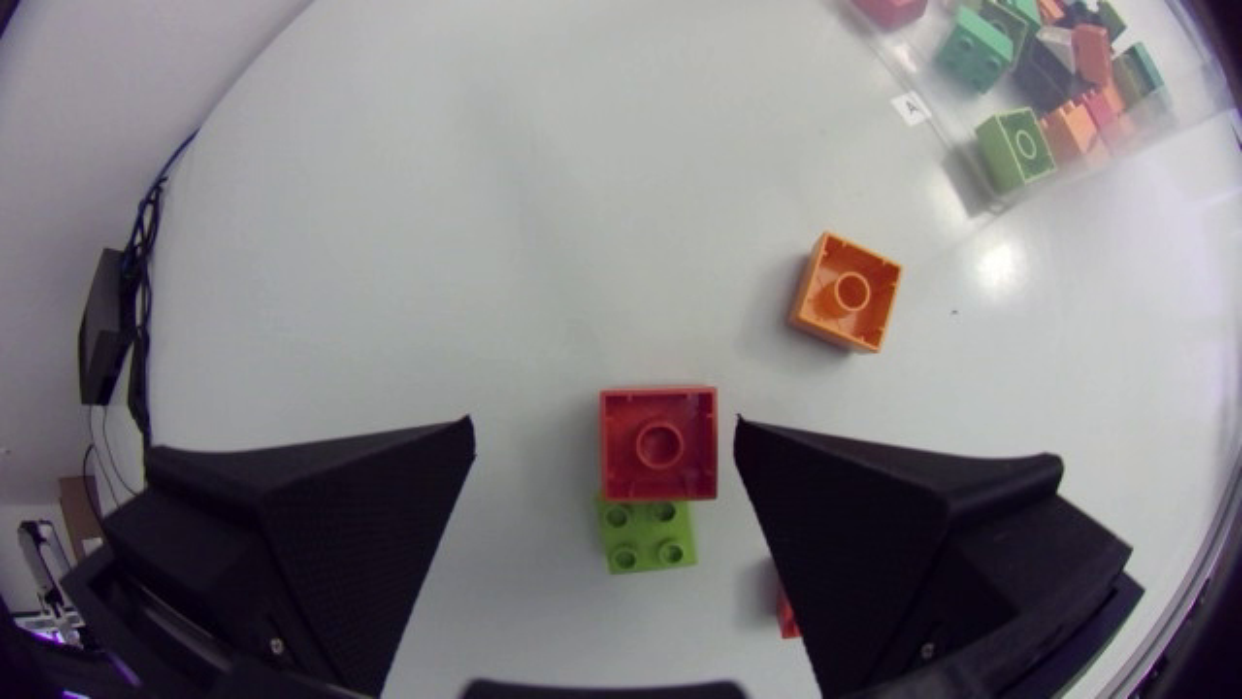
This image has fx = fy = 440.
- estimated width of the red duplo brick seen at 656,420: 31 millimetres
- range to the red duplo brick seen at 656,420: 117 millimetres
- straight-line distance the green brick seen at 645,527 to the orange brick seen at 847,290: 104 millimetres
